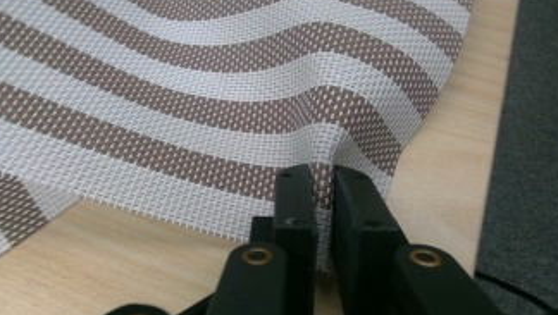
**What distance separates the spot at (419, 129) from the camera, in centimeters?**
13.5 centimeters

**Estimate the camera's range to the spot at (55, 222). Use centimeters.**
11.6 centimeters

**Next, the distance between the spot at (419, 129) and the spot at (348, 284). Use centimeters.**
7.9 centimeters

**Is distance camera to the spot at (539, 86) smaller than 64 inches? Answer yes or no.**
Yes

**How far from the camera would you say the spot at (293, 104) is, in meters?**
0.124 meters

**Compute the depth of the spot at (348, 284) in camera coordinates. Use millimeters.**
75 millimeters

